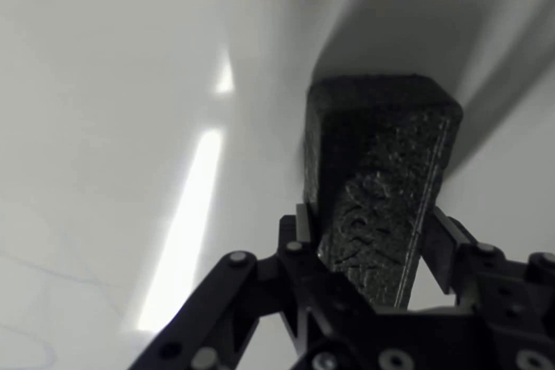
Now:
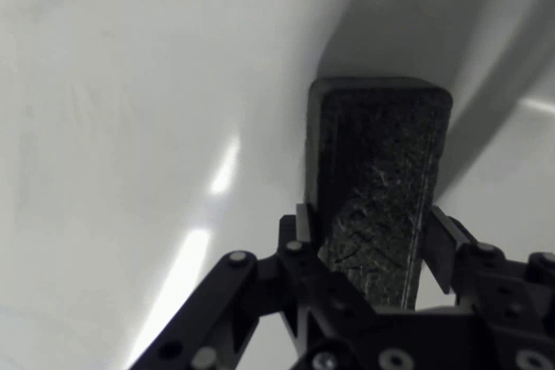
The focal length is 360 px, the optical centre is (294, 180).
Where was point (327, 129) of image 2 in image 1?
moved
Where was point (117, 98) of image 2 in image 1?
out of view
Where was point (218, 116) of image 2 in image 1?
out of view
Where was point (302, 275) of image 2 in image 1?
on the gripper
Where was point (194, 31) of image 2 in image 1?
out of view
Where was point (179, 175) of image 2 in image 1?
out of view
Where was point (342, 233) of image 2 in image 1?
moved
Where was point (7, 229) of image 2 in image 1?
out of view
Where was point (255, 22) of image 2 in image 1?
out of view
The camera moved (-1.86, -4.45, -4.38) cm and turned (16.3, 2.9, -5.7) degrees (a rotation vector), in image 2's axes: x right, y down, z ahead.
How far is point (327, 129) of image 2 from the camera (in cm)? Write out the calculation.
In image 1: it moved, so can't triangulate
Estimated depth ≈ 13.0 cm
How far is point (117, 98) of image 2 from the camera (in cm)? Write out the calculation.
In image 1: out of view, so can't triangulate
Estimated depth ≈ 15.3 cm
